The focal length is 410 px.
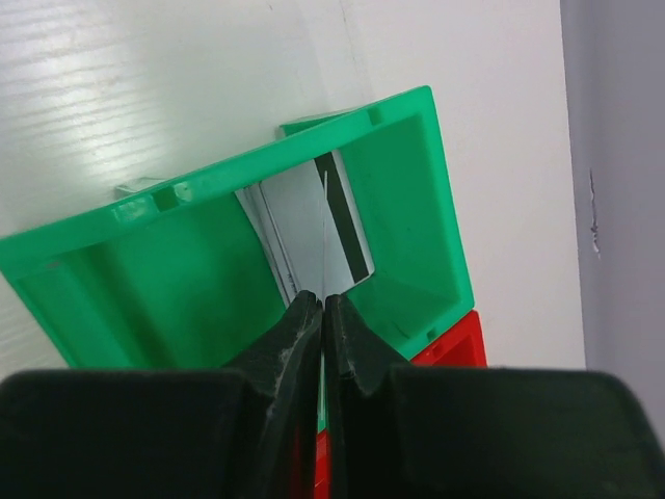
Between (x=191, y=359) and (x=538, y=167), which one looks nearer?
(x=191, y=359)

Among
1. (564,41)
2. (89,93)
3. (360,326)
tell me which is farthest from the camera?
(564,41)

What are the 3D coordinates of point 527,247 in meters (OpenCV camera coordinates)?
(0.187, 0.001, 0.384)

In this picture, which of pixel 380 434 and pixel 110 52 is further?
pixel 110 52

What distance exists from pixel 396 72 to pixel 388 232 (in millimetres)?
110

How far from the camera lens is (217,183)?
137 mm

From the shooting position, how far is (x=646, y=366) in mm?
464

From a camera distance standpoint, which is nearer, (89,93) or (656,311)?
(89,93)

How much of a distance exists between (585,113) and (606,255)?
16.0 cm

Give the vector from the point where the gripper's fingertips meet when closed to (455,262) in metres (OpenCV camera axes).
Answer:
(0.067, -0.010, 0.060)

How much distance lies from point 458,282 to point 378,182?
0.068 meters

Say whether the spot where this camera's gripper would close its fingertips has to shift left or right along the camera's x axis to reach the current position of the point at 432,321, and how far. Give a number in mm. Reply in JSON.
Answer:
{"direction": "right", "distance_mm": 55}

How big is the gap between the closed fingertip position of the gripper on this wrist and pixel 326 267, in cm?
9.9

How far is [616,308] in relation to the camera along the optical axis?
18.39 inches

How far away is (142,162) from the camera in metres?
0.192

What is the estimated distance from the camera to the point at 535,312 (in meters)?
0.411

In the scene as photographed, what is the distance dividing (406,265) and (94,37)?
18.9 cm

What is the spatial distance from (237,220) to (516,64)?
0.271 meters

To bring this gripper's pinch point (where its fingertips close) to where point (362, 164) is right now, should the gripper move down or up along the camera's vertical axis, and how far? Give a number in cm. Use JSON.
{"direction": "up", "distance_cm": 6.4}

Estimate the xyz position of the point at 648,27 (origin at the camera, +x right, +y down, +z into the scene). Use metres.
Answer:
(0.271, -0.186, 0.344)

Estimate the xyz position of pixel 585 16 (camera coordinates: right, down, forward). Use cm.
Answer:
(23.3, -21.0, 36.8)

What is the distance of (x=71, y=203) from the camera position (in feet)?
0.588

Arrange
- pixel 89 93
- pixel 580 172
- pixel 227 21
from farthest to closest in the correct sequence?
pixel 580 172
pixel 227 21
pixel 89 93

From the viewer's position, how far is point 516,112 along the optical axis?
0.343m

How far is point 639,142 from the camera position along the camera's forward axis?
0.382 meters

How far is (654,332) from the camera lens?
44.2 cm

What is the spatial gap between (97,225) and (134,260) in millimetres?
75
